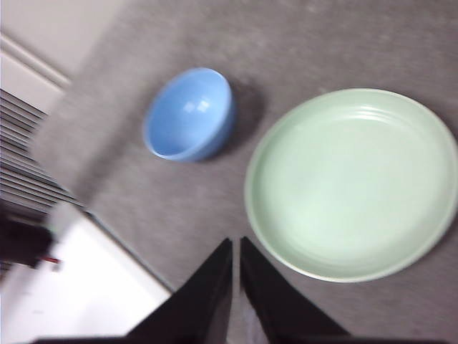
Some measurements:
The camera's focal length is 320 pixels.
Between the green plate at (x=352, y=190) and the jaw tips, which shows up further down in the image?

The jaw tips

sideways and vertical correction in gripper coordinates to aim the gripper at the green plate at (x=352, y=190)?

Right 4.6 in, down 2.5 in

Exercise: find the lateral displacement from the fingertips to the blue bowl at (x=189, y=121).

Left 2.6 in

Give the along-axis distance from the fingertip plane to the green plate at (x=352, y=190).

Around 7.5 in

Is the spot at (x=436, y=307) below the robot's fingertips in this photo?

Yes

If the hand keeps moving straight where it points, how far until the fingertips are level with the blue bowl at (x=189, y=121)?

Around 14.3 in

